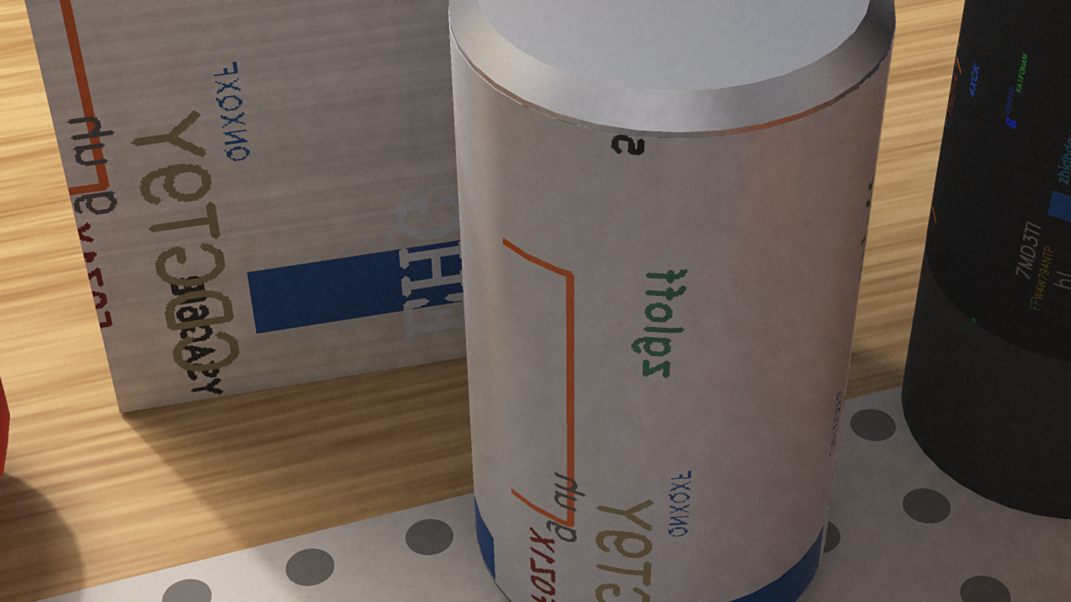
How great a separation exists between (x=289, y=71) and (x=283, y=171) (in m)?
0.02

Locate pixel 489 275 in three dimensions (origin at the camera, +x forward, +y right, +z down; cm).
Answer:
(28.2, -0.7, -0.4)

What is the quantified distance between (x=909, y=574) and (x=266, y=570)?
120 millimetres

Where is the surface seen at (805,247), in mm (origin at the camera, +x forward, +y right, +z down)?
(266, 39, -8)

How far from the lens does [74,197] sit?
1.106 ft

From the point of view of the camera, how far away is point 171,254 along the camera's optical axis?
1.150 ft

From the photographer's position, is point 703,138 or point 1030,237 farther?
point 1030,237

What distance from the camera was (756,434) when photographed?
11.32 inches

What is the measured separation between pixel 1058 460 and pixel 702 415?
0.306 ft

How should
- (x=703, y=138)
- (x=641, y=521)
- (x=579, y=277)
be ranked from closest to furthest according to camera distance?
1. (x=703, y=138)
2. (x=579, y=277)
3. (x=641, y=521)

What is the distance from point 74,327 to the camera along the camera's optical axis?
39.5 cm

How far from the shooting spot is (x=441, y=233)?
1.187 ft

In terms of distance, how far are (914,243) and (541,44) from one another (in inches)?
7.13

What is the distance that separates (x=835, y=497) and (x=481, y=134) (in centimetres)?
12.8

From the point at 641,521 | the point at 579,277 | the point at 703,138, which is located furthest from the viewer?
the point at 641,521

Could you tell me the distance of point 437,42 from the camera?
33.2cm

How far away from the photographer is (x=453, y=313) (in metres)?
0.38

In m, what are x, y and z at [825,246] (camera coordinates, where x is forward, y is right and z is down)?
(0.270, 0.043, -0.008)

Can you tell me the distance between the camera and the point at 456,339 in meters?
0.38

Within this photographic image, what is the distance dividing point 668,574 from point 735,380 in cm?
4.5

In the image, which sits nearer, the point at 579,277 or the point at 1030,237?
the point at 579,277

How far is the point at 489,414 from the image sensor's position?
30.3cm

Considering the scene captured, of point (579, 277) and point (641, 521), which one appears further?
point (641, 521)
